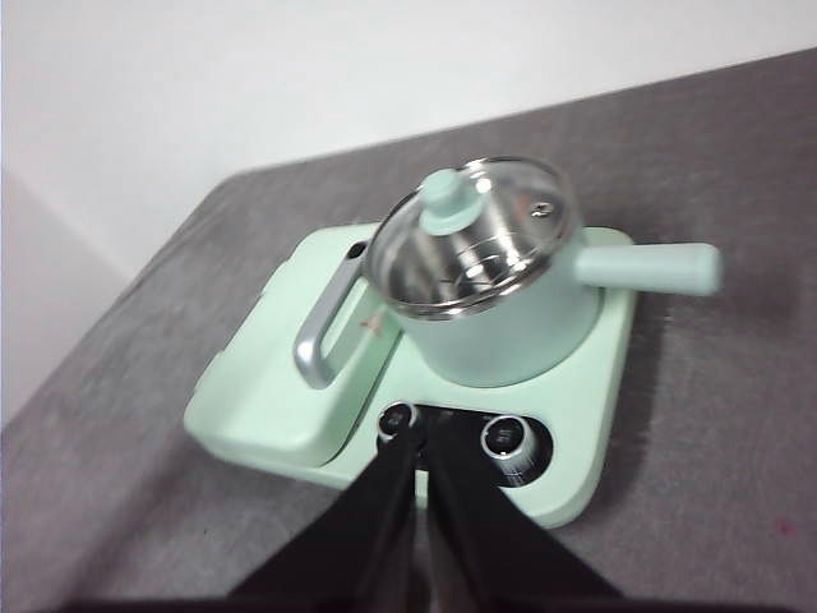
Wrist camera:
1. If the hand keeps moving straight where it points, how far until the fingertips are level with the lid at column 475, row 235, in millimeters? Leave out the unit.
283
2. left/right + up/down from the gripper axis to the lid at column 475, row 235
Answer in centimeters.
right: 3.9 and down: 2.7
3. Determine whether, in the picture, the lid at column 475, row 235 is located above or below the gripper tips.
above
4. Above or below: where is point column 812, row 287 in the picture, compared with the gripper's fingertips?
above
